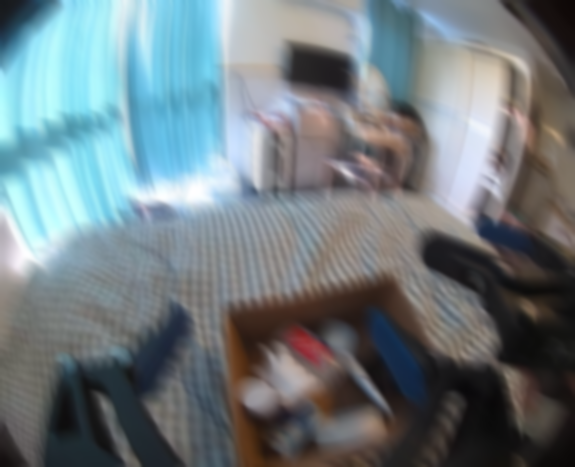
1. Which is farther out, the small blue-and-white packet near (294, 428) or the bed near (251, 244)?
bed
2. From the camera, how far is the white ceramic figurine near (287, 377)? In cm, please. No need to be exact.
20
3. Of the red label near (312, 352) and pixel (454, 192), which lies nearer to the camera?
red label near (312, 352)
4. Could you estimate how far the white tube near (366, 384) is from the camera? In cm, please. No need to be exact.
22
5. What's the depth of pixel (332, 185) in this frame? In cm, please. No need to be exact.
217
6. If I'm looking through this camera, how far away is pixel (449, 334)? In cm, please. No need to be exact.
26
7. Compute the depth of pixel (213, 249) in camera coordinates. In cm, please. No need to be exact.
43
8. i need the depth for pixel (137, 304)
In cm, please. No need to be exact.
31
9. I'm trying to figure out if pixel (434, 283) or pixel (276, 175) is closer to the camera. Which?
pixel (434, 283)
